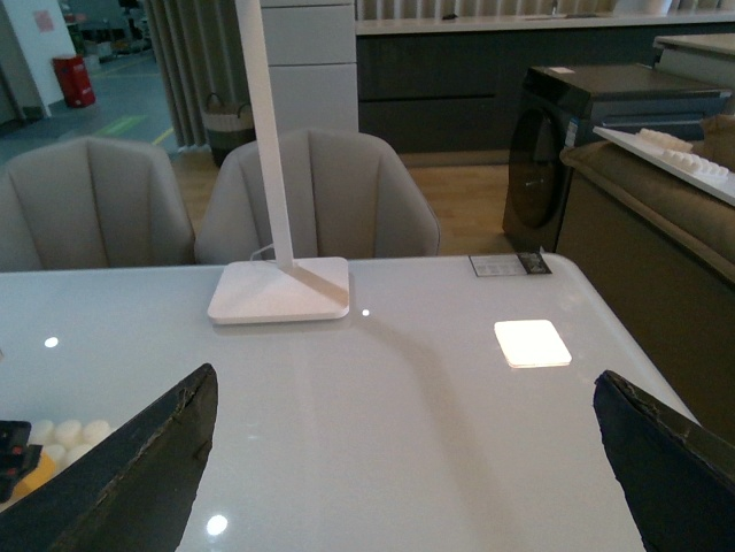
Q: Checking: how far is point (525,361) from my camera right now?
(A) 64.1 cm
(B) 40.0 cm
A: (A)
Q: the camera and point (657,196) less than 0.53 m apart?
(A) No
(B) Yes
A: (A)
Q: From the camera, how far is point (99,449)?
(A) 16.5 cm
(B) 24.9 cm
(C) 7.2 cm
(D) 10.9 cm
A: (C)
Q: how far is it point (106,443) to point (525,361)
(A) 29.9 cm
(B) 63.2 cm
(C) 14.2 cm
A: (B)
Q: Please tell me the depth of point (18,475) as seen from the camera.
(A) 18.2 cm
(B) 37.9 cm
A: (B)
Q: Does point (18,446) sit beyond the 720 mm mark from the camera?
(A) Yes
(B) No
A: (B)
